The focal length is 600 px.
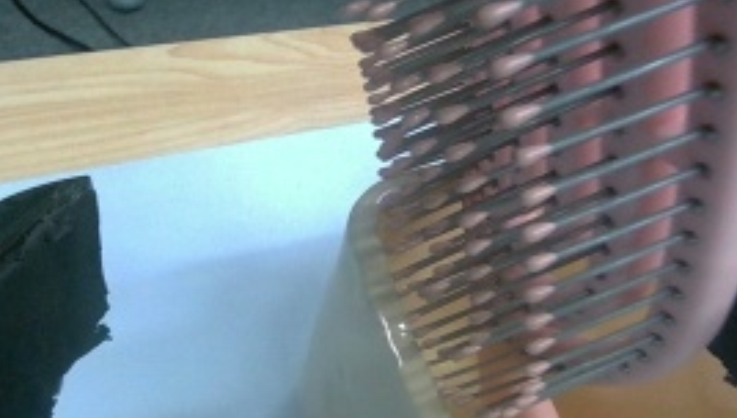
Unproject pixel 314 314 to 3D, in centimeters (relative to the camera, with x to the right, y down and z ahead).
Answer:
(-2.1, 4.0, 22.8)

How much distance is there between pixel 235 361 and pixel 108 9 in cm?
117.8

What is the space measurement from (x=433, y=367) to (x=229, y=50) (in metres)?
0.27

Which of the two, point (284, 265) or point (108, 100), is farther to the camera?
point (108, 100)

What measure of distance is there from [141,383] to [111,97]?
0.16 meters

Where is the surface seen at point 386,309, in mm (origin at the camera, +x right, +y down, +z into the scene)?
(3, 18, 112)

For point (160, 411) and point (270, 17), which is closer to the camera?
point (160, 411)

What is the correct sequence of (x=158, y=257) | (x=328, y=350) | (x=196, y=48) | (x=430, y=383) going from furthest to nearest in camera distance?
(x=196, y=48) > (x=158, y=257) > (x=328, y=350) > (x=430, y=383)

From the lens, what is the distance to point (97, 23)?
45.33 inches

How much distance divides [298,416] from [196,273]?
66mm

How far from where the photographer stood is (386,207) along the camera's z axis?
12.3cm

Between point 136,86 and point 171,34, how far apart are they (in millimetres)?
965

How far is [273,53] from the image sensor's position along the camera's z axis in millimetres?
336

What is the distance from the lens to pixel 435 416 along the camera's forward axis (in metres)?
0.10

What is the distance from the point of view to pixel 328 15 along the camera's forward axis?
1.31 meters

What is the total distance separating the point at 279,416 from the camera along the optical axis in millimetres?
204

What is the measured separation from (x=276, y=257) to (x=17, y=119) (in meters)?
0.15

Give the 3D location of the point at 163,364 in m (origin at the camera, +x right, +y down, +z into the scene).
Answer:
(-0.071, 0.054, 0.205)

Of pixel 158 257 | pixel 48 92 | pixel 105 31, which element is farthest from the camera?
pixel 105 31

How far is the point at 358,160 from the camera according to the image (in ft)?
0.90

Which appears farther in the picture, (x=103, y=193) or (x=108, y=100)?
(x=108, y=100)

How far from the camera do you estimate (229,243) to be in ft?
0.78

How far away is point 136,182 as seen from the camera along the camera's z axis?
246 millimetres
